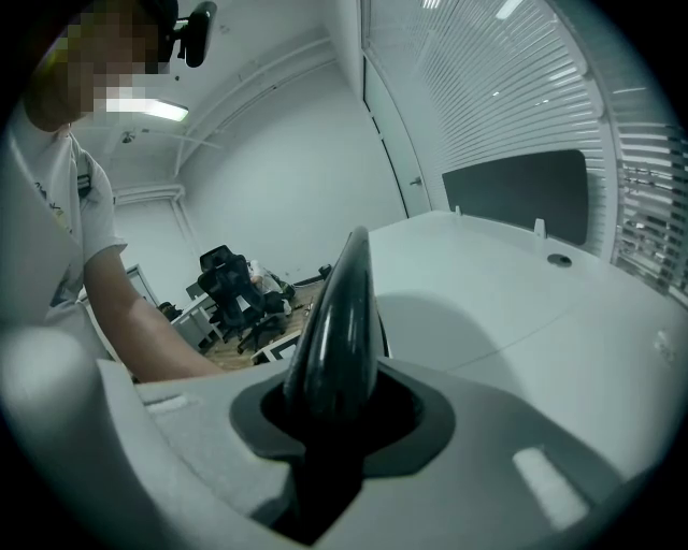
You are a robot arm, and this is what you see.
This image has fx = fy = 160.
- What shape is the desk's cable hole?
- round
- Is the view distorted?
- yes, strong fisheye distortion with dark corners
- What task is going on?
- unclear; a person stands by an empty desk
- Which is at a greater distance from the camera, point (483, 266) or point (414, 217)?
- Point (414, 217).
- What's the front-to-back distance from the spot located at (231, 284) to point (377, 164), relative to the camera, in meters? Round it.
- 0.6 meters.
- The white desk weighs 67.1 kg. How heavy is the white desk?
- 67.1 kg
